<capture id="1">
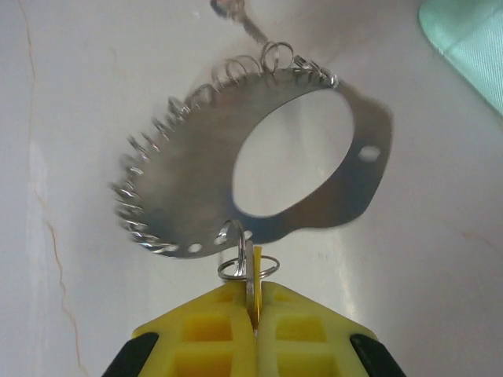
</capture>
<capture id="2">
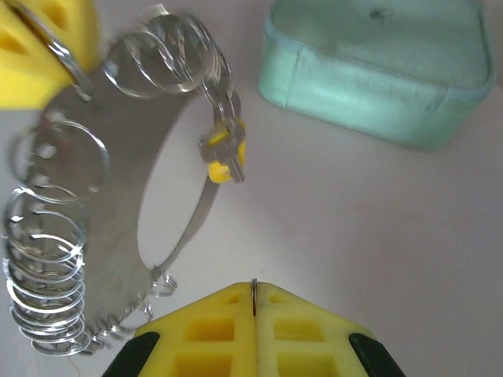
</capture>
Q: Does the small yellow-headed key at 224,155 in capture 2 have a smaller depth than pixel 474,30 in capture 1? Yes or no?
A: yes
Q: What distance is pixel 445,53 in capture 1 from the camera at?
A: 26.5 centimetres
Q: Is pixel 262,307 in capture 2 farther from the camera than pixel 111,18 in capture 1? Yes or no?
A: no
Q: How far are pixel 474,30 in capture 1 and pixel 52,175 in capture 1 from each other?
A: 32.0 centimetres
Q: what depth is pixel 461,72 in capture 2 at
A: 31.7 centimetres
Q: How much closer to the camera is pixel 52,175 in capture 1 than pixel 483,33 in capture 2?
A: 18.3 centimetres
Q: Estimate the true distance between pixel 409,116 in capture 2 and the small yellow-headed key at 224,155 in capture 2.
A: 29.7 centimetres
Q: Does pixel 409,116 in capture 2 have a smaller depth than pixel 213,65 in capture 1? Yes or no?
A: no
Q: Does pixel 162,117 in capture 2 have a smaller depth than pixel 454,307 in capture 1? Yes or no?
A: yes
